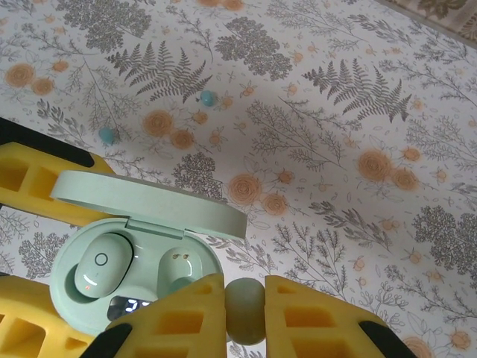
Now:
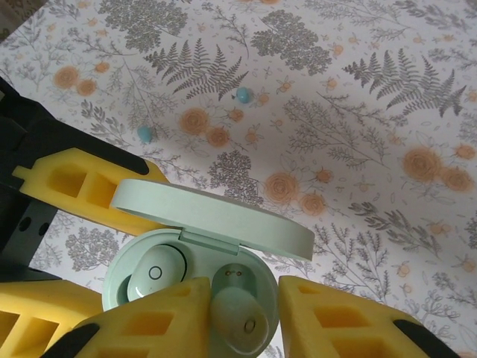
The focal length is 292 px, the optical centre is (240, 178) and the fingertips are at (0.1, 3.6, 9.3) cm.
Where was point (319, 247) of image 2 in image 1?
[281, 246]
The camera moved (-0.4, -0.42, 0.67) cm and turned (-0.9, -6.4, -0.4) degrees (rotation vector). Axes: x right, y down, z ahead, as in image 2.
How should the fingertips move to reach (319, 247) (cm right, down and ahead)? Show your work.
Same point in image 1: (281, 246)
Lens distortion: small
Corrected for the turn = (281, 246) rotated by (0.9, 6.4, 0.4) degrees = (314, 243)
Parallax in x = 314 - 319 = -5 px, too small to triangulate
Estimated depth ≈ 33.0 cm
Right of the camera = (x - centre x) * depth / focal length = (319 - 240) * 33.0 / 292 = 8.9 cm
Down from the camera = (y - centre y) * depth / focal length = (247 - 178) * 33.0 / 292 = 7.8 cm
From the fingertips = (right, down, depth) - fingertips = (8.9, 7.8, 33.0) - (0.1, 3.6, 9.3) = (8.8, 4.2, 23.7) cm
Between the fingers? no
